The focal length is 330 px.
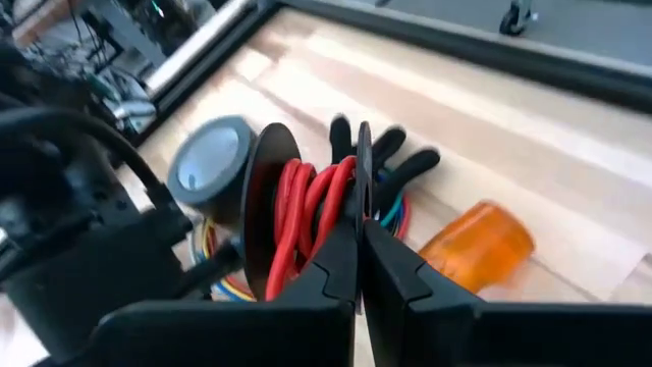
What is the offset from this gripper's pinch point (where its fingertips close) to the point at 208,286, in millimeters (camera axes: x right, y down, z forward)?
(-79, 44, 84)

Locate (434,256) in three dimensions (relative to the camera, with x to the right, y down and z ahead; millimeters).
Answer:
(73, 50, 218)

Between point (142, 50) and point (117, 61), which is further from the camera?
point (117, 61)

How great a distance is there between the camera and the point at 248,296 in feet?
0.970

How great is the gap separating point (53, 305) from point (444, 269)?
0.208 meters

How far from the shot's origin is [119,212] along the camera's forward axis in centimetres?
17.4

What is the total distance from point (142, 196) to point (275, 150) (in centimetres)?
43.1

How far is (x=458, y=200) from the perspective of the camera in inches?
10.82

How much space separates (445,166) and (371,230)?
0.226m

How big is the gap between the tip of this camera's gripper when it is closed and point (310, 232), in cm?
1.5

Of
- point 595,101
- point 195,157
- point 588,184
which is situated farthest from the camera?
point 195,157

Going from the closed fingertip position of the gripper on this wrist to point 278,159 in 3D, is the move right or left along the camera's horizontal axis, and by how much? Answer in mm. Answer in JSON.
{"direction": "left", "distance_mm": 28}

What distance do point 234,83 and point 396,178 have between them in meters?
0.356

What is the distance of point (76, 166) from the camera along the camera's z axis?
171 mm

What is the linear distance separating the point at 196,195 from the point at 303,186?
22.4 cm

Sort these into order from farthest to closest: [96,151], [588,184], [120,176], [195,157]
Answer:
[120,176]
[195,157]
[588,184]
[96,151]

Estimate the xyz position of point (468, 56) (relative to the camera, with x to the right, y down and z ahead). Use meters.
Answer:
(0.150, -0.129, 0.341)

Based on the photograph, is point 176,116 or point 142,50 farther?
point 142,50

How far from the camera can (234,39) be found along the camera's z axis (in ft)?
1.853

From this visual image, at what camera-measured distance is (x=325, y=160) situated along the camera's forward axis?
36.0 cm

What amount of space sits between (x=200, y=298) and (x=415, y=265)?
156 millimetres

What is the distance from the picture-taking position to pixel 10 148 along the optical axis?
0.143 meters

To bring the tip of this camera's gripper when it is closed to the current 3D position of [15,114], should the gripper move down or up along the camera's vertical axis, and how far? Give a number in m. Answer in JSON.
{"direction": "up", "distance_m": 0.048}

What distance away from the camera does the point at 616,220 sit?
221 millimetres

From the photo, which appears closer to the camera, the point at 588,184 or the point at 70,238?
the point at 70,238

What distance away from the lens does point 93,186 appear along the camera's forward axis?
0.173m

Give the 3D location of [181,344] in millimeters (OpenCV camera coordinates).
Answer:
(-15, 17, 34)
